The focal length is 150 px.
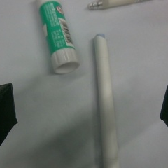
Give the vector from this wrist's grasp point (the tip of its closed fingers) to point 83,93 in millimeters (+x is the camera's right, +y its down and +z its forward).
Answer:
(-3, 3, 36)

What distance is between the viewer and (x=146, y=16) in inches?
7.18

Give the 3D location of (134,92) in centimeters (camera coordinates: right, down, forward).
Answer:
(5.0, 0.9, 15.3)

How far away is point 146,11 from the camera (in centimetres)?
18.4

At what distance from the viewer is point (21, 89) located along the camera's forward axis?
14.5 centimetres

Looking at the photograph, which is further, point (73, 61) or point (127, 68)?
point (127, 68)

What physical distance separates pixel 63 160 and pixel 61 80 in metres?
0.073

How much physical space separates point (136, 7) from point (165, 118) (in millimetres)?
146

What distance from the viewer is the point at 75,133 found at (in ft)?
0.452

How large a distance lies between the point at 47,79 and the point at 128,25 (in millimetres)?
110

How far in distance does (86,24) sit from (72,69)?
6.0 centimetres

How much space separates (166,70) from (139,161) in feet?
0.310

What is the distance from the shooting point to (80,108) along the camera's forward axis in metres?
0.144

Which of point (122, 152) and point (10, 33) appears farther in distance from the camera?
point (10, 33)

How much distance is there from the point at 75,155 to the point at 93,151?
1.6 centimetres

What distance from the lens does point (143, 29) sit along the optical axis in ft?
0.579

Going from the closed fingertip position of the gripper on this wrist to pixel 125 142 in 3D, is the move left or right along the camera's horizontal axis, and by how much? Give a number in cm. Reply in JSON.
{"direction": "right", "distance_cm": 3.5}

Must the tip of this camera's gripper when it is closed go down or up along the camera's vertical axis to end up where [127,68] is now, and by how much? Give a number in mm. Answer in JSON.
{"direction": "up", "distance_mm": 22}

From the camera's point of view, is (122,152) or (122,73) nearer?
(122,152)

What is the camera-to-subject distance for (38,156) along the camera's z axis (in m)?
0.130

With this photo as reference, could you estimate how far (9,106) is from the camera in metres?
0.080

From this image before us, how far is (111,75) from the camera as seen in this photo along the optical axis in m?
0.157

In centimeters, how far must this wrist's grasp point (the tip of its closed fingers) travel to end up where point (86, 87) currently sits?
3.8

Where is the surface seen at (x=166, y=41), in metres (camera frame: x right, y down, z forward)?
(0.091, -0.047, 0.174)

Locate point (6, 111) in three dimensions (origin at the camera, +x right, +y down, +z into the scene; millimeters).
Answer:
(-41, 15, 77)
